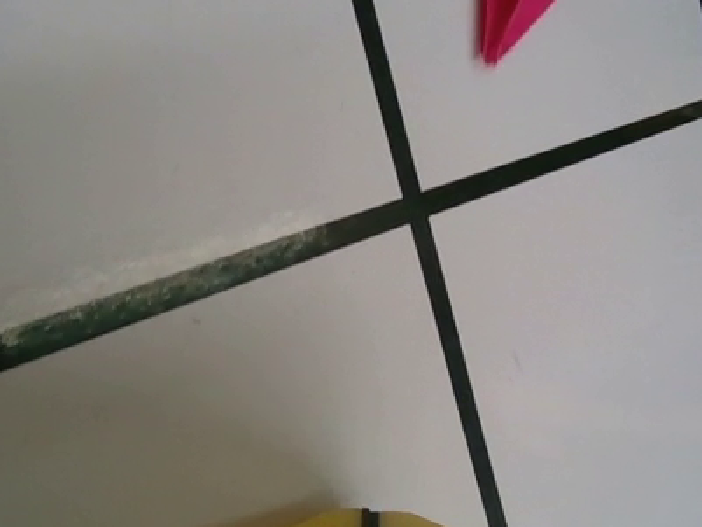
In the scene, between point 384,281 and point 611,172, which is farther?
point 611,172

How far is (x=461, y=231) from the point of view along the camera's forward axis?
0.364ft

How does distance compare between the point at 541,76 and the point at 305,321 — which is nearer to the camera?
the point at 305,321

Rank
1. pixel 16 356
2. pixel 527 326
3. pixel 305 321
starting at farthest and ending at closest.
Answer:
1. pixel 527 326
2. pixel 305 321
3. pixel 16 356

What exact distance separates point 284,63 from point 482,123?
37 millimetres

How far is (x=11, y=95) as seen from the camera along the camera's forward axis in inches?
2.90

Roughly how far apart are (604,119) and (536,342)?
0.05 meters

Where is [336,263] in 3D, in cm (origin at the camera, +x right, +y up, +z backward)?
(-0.2, 0.0, -9.7)

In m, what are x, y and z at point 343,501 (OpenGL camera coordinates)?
(-0.001, -0.033, -0.095)

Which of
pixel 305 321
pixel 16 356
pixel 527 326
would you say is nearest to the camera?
pixel 16 356

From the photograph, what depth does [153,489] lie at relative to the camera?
8.0 centimetres

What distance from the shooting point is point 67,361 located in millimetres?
75

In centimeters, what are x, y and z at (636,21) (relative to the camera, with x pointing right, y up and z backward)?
(5.9, 4.9, -14.2)

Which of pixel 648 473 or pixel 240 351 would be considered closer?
pixel 240 351

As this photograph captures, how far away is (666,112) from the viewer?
14.8cm

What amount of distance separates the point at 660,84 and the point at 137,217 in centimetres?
11.7

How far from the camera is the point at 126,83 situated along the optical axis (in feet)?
0.27

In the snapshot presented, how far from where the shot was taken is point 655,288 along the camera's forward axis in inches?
5.62

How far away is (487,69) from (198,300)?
6.3 cm

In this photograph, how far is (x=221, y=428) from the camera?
0.281 ft

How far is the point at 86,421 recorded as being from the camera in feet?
0.25

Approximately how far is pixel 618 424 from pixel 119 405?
0.319 ft

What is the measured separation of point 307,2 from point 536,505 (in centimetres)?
8.9
